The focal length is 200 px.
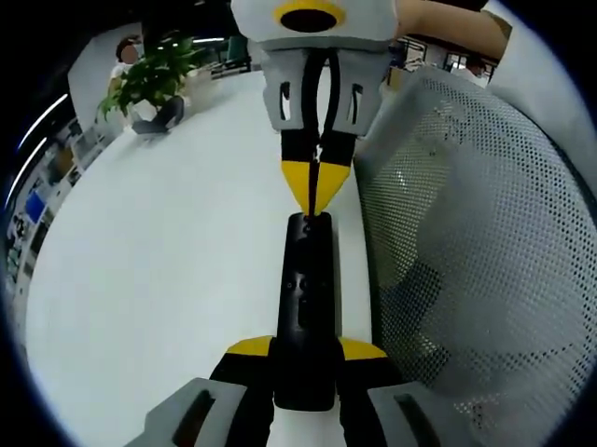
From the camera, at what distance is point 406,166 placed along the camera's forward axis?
174 millimetres

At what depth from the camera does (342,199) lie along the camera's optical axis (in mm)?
201

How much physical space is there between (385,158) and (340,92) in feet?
0.388

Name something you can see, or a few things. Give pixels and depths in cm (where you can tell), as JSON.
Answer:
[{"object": "white table", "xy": [168, 270], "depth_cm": 15.8}, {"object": "potted plant", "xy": [154, 74]}, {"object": "slim black remote control", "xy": [306, 297], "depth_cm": 12.6}]

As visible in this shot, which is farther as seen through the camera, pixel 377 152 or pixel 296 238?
pixel 377 152

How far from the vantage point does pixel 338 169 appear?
132 mm

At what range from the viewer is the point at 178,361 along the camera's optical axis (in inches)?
4.40

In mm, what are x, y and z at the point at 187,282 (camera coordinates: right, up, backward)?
(-110, -39, -152)

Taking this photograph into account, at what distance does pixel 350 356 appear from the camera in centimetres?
8.2

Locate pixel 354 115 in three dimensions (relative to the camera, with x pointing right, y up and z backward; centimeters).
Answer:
(3.0, 8.2, -10.9)

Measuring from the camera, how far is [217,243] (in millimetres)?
175

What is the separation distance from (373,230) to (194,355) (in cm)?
20.0

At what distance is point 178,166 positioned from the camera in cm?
25.9

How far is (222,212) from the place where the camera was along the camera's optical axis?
0.644 ft

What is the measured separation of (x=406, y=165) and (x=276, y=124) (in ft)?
0.439

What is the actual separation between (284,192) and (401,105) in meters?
0.171

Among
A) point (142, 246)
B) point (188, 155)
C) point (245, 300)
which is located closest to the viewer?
point (245, 300)

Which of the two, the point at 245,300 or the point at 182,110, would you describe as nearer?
the point at 245,300
